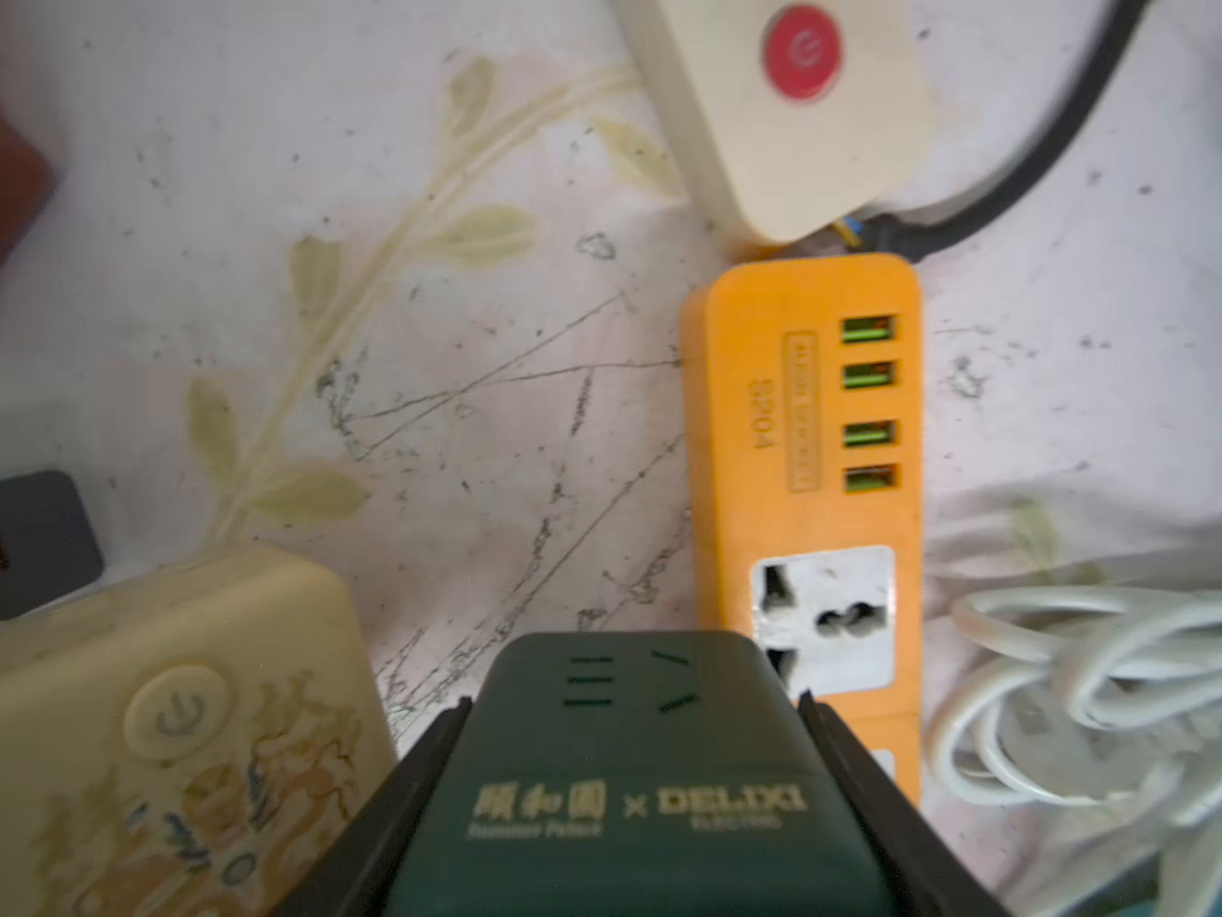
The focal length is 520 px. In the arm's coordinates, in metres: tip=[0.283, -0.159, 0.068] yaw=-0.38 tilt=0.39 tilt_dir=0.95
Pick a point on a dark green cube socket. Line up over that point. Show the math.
Dark green cube socket: pixel (625, 801)
Going straight down, the gripper lands at: (615, 613)
Offset right in the image ~ -0.004 m
Offset up in the image ~ 0.015 m (measured parallel to the ground, though from here the point appears below the landing spot)
Image right, in the arm's axes = (cos(yaw), sin(yaw)) = (cos(-0.38), sin(-0.38)) = (0.929, -0.371)
Image up, in the arm's axes = (-sin(yaw), cos(yaw)) = (0.371, 0.929)
Move = offset right * image right + offset up * image up = -0.004 * (0.929, -0.371) + 0.015 * (0.371, 0.929) = (0.002, 0.015) m
Goal = tip + move = (0.283, -0.159) + (0.002, 0.015) = (0.285, -0.144) m
Distance to move = sqrt(0.002**2 + 0.015**2) = 0.015 m
Lined up before moving (within 0.02 m)? 0.015 < 0.02, so yes
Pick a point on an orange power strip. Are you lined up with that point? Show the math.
Orange power strip: pixel (799, 445)
Going straight down, the gripper lands at: (615, 613)
Offset right in the image ~ 0.040 m
Offset up in the image ~ 0.049 m
Image right, in the arm's axes = (cos(yaw), sin(yaw)) = (cos(-0.38), sin(-0.38)) = (0.929, -0.371)
Image up, in the arm's axes = (-sin(yaw), cos(yaw)) = (0.371, 0.929)
Move = offset right * image right + offset up * image up = 0.040 * (0.929, -0.371) + 0.049 * (0.371, 0.929) = (0.055, 0.031) m
Goal = tip + move = (0.283, -0.159) + (0.055, 0.031) = (0.338, -0.128) m
Distance to move = sqrt(0.055**2 + 0.031**2) = 0.063 m
Lined up (within 0.02 m)? 0.063 >= 0.02, so no
